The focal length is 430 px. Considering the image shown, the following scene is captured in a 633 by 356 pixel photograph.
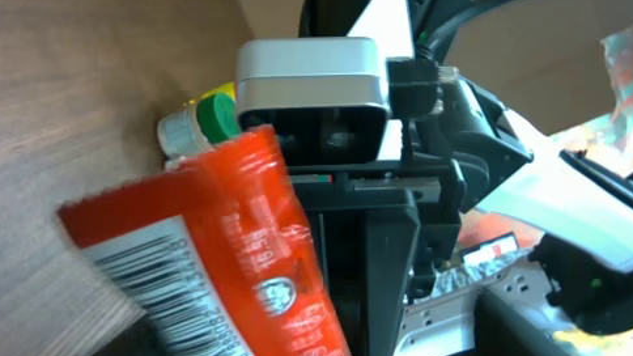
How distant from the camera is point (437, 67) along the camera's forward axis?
11.8 centimetres

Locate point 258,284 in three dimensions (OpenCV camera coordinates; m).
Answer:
(-0.009, 0.017, 0.071)

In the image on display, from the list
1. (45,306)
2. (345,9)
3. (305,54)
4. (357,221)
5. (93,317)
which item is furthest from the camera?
(93,317)

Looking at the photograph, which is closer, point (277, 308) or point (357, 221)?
point (277, 308)

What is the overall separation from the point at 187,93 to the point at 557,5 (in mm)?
743

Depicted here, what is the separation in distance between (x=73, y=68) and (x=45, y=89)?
0.152 ft

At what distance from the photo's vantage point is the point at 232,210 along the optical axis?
6.5 cm

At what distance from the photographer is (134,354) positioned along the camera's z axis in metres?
0.068

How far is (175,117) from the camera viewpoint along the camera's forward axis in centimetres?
48.9

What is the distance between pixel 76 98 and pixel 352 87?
0.377 m

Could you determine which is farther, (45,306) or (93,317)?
(93,317)

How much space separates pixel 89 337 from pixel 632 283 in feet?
1.422

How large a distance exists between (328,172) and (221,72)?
0.584 metres

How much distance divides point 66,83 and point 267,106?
367mm

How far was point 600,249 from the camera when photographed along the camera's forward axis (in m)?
0.316

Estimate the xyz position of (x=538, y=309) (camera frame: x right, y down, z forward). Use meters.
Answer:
(0.205, 0.121, 0.386)

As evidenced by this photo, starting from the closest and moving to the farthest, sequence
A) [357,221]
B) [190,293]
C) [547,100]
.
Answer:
[190,293] < [357,221] < [547,100]

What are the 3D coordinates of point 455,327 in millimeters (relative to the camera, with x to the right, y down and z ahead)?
(133, 143, 404)

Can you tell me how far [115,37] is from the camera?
48.0 centimetres

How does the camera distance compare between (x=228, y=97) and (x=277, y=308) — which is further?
(x=228, y=97)

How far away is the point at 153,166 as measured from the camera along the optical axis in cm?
47.2

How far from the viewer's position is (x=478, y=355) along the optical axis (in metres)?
0.086

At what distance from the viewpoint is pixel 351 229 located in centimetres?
16.1
